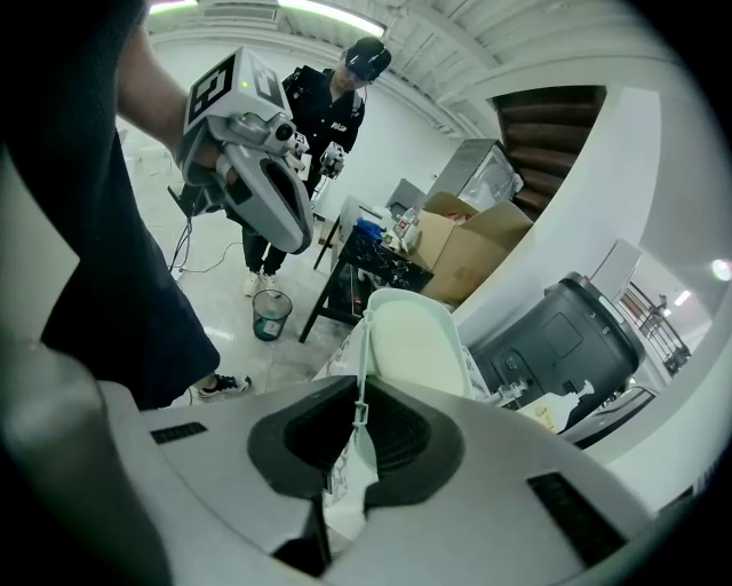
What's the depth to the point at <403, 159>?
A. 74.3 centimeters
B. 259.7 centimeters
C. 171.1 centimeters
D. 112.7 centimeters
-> B
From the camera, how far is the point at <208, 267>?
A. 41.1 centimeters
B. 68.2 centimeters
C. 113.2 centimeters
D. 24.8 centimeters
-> C
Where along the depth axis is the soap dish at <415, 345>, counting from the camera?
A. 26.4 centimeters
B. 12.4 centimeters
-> B
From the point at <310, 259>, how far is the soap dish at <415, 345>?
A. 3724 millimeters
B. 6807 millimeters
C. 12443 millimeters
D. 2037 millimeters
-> D
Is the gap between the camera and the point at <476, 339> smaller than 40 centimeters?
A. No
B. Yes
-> A
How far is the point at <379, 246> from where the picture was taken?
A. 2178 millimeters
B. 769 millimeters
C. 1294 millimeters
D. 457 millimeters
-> B
